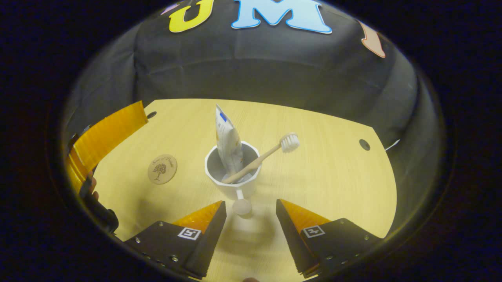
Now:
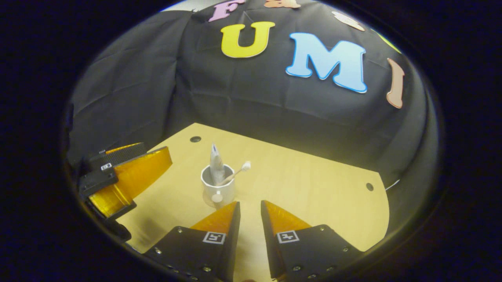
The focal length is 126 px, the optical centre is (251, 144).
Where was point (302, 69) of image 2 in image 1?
[249, 20]
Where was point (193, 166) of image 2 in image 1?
[147, 140]
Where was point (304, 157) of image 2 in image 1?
[271, 109]
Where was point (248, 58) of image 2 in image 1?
[194, 28]
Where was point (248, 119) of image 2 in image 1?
[203, 82]
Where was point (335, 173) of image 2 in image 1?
[314, 123]
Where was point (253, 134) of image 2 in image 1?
[212, 96]
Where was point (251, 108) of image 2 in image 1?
[203, 70]
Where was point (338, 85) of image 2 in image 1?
[294, 27]
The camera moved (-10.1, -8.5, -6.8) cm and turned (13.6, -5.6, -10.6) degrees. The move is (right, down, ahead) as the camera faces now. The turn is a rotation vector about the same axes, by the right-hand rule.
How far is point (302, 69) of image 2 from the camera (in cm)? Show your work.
In image 1: (249, 20)
Lens distortion: too large to triangulate
Depth ≈ 39.4 cm
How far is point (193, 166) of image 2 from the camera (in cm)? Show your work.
In image 1: (147, 140)
Lens distortion: too large to triangulate
Depth ≈ 40.5 cm
